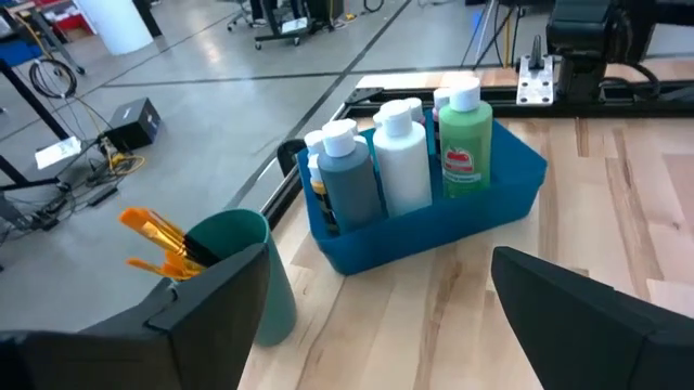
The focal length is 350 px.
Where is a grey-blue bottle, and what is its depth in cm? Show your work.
Location: (345, 179)
Edges: (331, 122), (365, 225)
Size in pixels = √((365 − 331)² + (225 − 122)²) = 108 px
Actual size ≈ 10.5 cm
Distance from the camera = focal length × actual size / size in pixels = 350 × 10.5 / 108 = 34.0 cm
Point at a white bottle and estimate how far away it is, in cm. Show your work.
Location: (401, 163)
Edges: (393, 101), (411, 210)
Size in pixels = √((411 − 393)² + (210 − 101)²) = 110 px
Actual size ≈ 11.1 cm
Distance from the camera = focal length × actual size / size in pixels = 350 × 11.1 / 110 = 35.3 cm
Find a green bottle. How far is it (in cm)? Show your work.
Location: (465, 142)
Edges: (440, 142), (491, 140)
Size in pixels = √((491 − 440)² + (142 − 140)²) = 51 px
Actual size ≈ 4.7 cm
Distance from the camera = focal length × actual size / size in pixels = 350 × 4.7 / 51 = 32.3 cm
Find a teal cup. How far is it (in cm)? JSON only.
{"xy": [280, 308], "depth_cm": 31.9}
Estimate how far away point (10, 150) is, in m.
3.061
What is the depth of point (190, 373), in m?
0.065
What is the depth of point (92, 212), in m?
2.222
